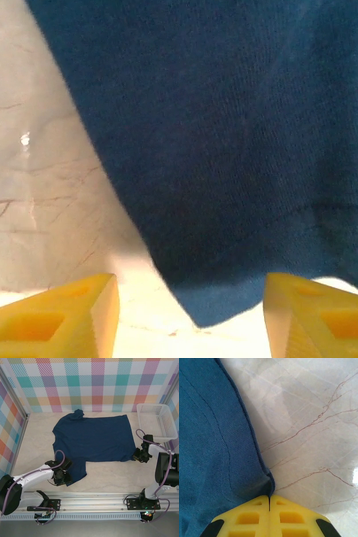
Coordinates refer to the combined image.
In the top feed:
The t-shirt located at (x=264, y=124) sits 0.048 meters from the gripper's fingertips.
